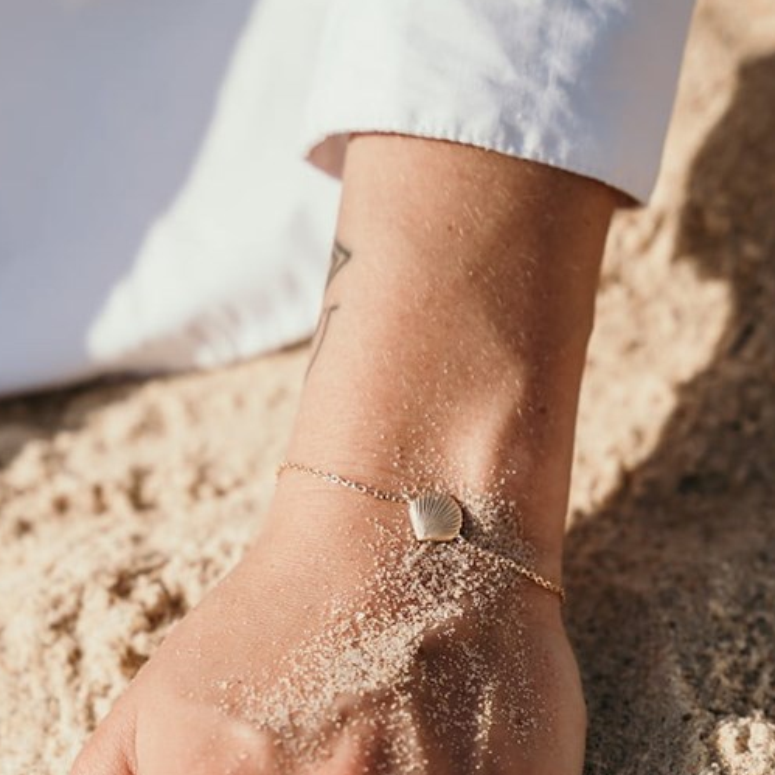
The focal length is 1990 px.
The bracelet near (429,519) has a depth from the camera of 39.0 cm.
